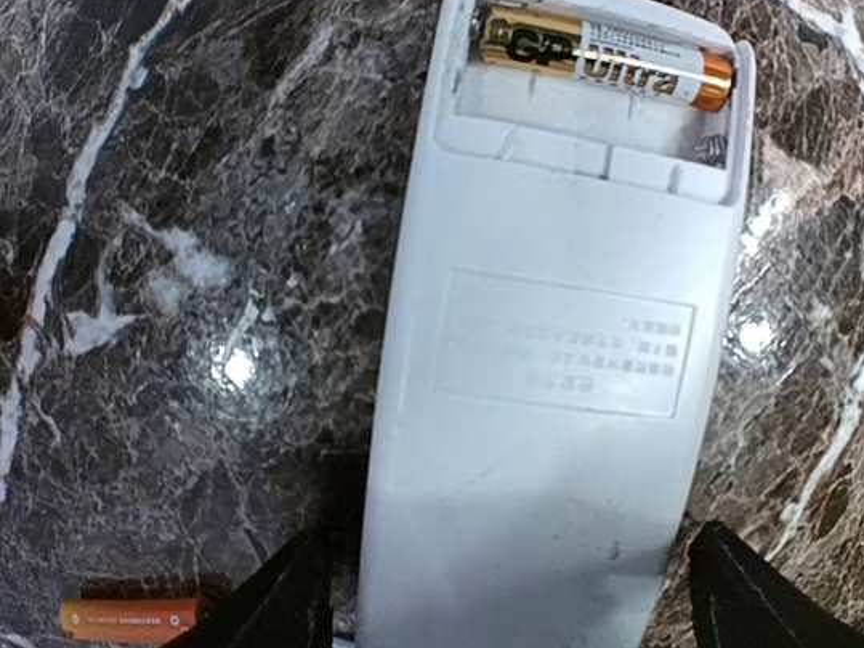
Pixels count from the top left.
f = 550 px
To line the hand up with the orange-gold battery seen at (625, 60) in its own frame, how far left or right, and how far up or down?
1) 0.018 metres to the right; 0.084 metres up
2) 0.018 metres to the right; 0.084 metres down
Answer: 1
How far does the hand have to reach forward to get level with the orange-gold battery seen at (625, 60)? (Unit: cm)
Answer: 2.6 centimetres.
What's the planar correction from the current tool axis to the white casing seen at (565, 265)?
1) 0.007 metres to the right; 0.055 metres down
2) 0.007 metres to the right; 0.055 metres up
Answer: 2
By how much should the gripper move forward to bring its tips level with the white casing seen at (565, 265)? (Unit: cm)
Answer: 0.9 centimetres.
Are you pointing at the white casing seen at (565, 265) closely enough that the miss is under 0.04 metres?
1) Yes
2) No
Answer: 2
